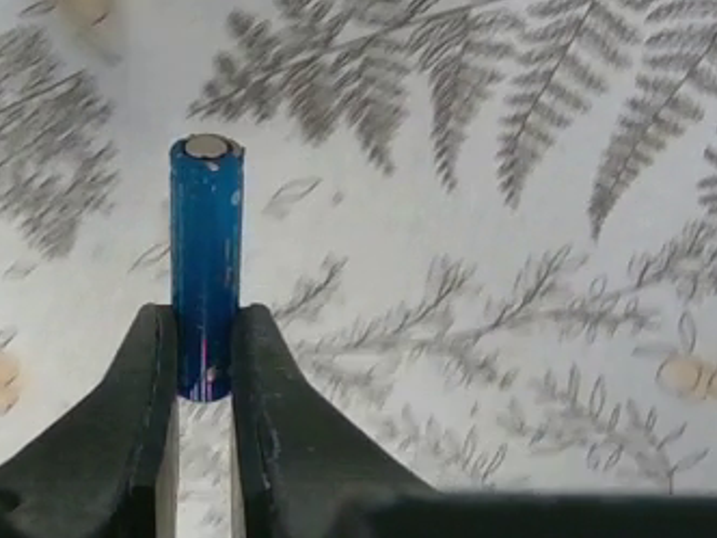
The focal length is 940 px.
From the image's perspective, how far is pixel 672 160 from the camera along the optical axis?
188 mm

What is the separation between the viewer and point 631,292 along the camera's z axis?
0.662ft

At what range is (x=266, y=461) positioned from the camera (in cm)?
8.6

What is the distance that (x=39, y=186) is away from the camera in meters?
0.18

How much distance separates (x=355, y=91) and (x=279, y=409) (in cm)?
9.3

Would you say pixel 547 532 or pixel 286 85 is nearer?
pixel 547 532

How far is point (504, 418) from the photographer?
0.712 ft

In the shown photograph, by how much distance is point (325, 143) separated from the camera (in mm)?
182

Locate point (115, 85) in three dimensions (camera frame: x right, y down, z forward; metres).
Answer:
(-0.047, -0.035, 0.174)

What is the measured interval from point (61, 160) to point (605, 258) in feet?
0.37

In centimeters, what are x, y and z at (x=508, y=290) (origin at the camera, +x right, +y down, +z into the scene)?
(3.0, 0.4, 20.0)

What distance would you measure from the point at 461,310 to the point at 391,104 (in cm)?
4.8

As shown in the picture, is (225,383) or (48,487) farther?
(225,383)

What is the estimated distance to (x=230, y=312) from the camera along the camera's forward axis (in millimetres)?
139

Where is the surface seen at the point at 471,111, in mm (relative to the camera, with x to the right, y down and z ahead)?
(21, -30, 180)

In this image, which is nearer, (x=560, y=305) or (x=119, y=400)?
(x=119, y=400)

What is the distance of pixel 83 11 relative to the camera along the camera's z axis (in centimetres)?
16.7

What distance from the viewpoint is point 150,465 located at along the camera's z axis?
84mm

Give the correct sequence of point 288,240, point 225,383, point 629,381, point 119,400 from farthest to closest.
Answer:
point 629,381, point 288,240, point 225,383, point 119,400

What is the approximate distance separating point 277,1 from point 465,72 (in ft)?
0.12

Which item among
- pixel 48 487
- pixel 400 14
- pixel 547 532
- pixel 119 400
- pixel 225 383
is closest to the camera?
pixel 547 532

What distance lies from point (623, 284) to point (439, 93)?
0.06 m

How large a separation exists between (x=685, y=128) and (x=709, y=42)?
0.054 feet
